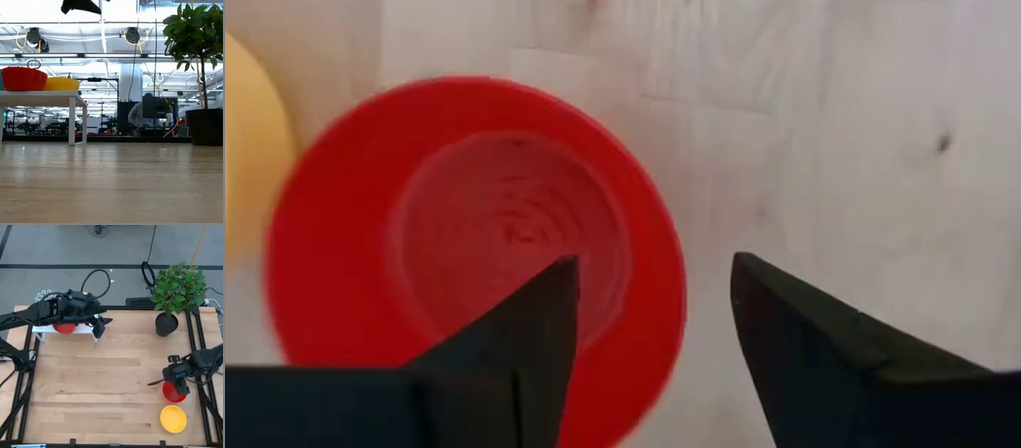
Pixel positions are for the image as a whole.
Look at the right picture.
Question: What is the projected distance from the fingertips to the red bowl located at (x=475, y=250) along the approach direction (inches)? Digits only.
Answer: 2.3

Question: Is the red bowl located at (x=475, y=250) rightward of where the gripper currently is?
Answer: Nope.

